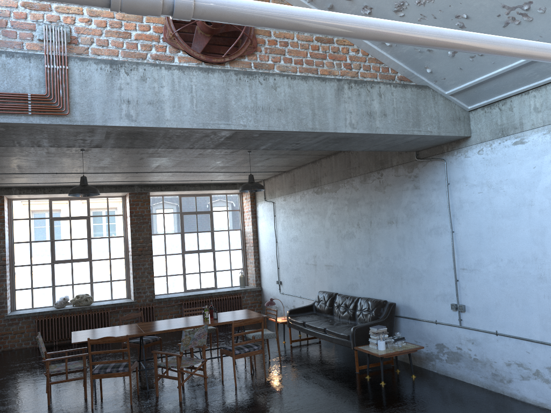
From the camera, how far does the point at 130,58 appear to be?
4.90m

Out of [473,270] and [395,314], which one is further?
[395,314]

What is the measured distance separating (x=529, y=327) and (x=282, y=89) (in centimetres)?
413

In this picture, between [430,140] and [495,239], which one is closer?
[495,239]

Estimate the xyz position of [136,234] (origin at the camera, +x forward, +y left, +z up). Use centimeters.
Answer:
(1274, 370, -74)

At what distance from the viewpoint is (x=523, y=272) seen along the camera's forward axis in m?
5.85

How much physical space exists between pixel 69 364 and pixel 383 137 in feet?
19.3

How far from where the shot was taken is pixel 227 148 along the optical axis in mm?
6177

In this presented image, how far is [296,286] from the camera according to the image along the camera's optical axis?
11.8m

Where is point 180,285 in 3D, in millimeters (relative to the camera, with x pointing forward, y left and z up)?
(13847, 2756, -2303)

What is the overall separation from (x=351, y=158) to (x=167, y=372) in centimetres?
511

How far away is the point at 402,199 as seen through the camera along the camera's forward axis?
791 cm

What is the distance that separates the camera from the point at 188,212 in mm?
14100

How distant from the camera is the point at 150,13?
1.70 metres

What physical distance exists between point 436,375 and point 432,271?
1.55 m

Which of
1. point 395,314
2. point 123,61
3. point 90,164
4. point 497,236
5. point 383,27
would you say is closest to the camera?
point 383,27

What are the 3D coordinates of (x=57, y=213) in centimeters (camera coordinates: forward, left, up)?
(1274, 581, -19)

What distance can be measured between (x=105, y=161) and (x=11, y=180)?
9.86ft

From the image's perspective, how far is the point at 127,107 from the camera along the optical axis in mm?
4741

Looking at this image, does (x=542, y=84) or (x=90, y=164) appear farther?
(x=90, y=164)

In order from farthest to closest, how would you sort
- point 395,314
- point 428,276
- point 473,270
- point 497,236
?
point 395,314 → point 428,276 → point 473,270 → point 497,236

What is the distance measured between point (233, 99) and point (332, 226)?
5.37 metres

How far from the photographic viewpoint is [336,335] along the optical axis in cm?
806
